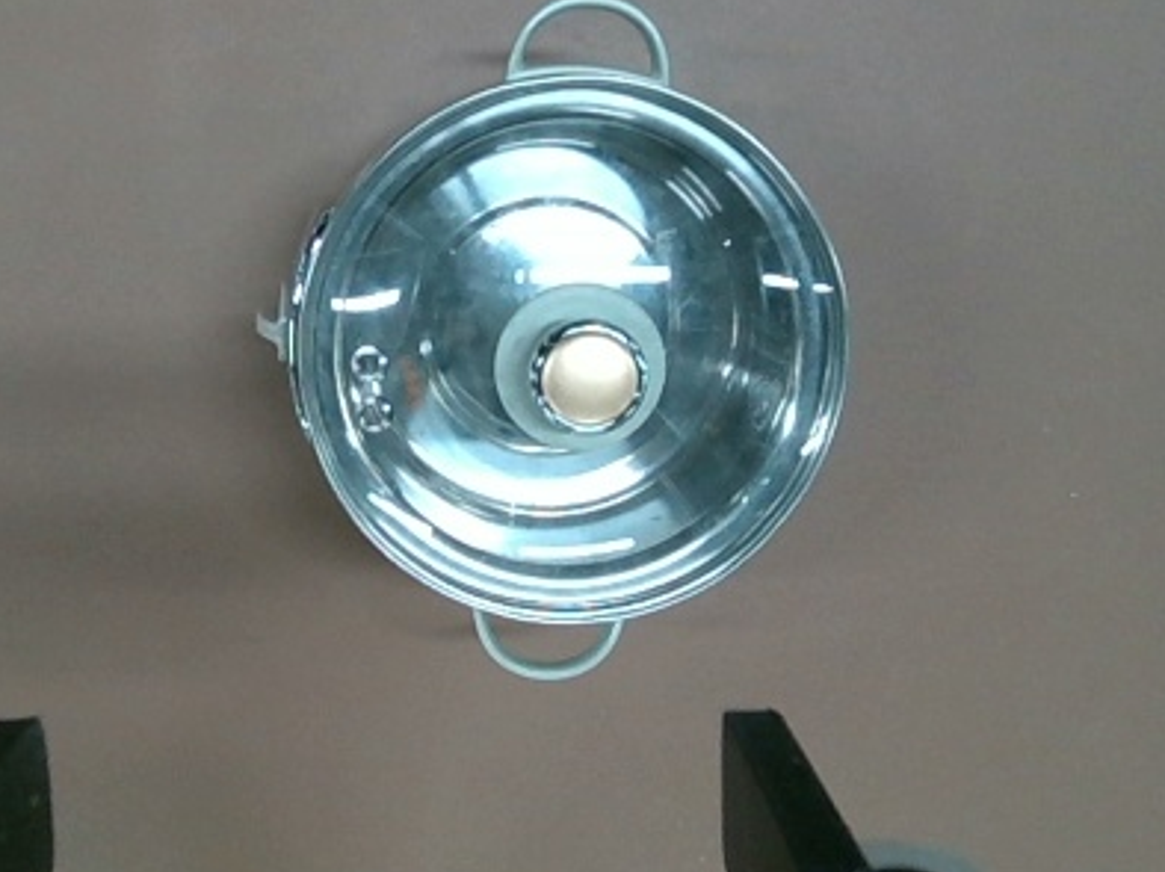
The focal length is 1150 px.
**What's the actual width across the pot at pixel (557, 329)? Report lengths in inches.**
Around 9.6 inches, I'd say.

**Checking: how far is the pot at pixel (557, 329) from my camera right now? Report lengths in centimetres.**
Looks like 45.3 centimetres.

